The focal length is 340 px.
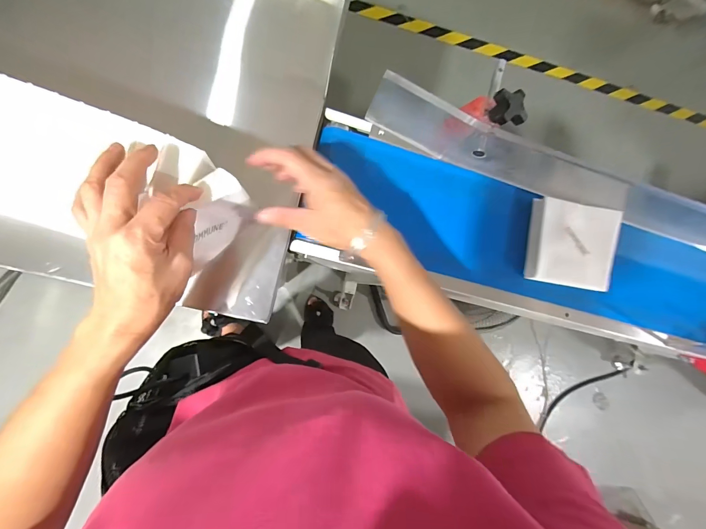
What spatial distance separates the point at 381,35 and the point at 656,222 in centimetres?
125.1

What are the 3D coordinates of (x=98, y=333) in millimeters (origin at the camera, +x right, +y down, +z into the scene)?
(-194, 52, 261)

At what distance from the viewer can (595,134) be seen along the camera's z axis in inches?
62.82

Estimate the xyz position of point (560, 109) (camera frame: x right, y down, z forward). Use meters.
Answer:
(0.940, -0.701, 1.550)

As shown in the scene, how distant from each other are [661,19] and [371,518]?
7.970 ft

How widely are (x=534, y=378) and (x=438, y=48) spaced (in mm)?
1414

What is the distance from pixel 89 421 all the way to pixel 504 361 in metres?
1.456

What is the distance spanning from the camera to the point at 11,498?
247mm

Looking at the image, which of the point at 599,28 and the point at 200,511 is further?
the point at 599,28

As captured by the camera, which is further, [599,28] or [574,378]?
[599,28]

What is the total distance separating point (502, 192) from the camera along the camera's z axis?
508 mm

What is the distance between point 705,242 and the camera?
73.9cm

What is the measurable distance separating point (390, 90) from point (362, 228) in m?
0.188

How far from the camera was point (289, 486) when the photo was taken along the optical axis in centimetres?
17.7

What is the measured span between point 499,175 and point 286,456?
0.435 metres

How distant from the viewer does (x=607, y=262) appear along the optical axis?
0.490 metres

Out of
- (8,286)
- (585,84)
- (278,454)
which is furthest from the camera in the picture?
(585,84)

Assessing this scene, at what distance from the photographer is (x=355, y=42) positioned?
1.516 meters

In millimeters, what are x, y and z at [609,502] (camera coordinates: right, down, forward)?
(1148, 1068, 1530)

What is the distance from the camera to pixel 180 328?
4.261ft

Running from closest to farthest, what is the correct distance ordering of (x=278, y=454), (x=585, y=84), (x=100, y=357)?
(x=278, y=454)
(x=100, y=357)
(x=585, y=84)

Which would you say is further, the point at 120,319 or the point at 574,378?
the point at 574,378

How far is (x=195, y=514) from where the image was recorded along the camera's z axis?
16.9 cm
